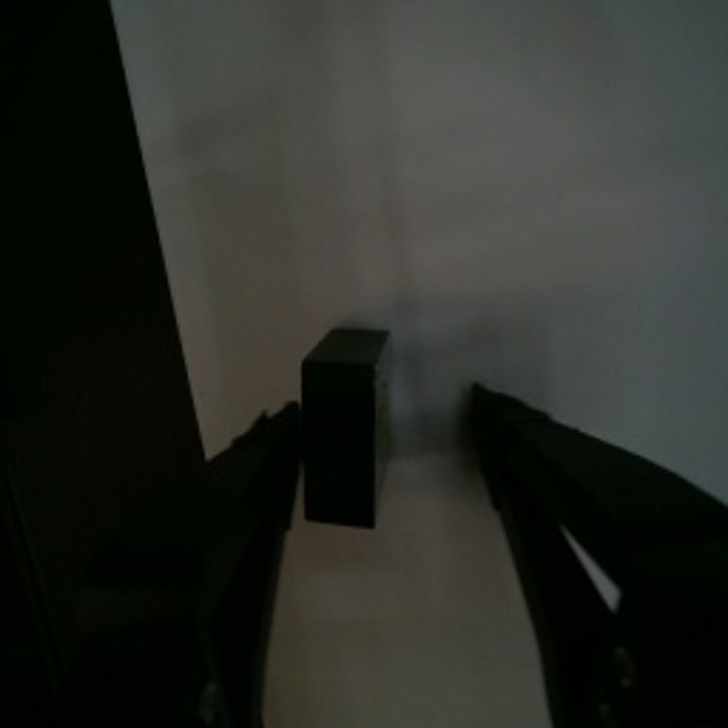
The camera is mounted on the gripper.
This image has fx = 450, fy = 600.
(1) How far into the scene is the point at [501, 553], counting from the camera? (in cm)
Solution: Around 16 centimetres
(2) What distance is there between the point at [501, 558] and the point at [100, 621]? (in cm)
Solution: Around 13 centimetres
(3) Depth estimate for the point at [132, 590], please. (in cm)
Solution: Around 7 centimetres
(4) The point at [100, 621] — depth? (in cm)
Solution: Around 7 centimetres
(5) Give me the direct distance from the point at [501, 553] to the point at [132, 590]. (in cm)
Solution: Around 12 centimetres
